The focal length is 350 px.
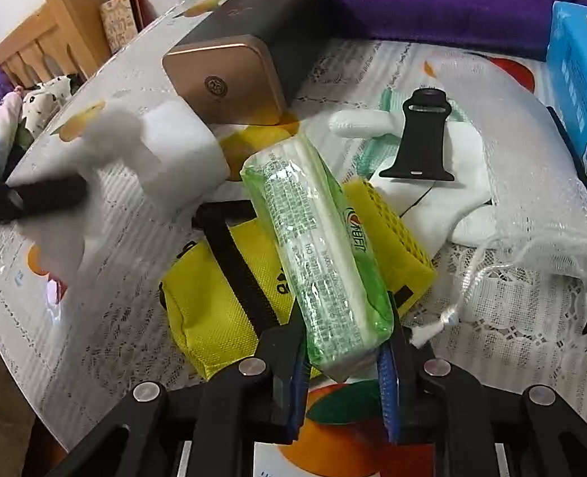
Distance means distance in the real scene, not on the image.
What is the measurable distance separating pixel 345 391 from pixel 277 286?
50 mm

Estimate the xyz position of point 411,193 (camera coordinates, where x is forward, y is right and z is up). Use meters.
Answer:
(0.141, 0.050, 0.019)

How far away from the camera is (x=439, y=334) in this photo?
127mm

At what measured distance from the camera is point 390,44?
0.784 feet

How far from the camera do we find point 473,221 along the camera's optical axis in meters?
0.130

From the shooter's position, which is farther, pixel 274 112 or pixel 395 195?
pixel 274 112

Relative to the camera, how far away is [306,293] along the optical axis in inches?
3.59

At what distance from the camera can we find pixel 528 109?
112 mm

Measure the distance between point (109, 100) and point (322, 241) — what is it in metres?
0.346

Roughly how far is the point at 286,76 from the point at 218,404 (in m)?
0.193

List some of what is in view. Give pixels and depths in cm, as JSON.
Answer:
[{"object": "green tissue pack", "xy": [321, 253], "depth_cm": 9.3}, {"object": "white foam block", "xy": [180, 151], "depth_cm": 17.7}, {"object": "gold-ended dark box", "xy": [236, 77], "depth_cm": 19.4}, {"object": "white fluffy cloth", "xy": [108, 133], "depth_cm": 14.3}, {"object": "black strap", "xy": [423, 146], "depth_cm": 15.3}]

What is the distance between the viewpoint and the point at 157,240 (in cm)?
19.3

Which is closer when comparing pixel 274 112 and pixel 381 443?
pixel 381 443

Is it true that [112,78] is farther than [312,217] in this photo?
Yes

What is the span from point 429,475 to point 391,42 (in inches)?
11.26

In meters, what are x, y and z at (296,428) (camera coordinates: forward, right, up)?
(0.071, -0.001, -0.044)

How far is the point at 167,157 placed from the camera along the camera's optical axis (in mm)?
175

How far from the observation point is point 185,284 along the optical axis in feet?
0.452
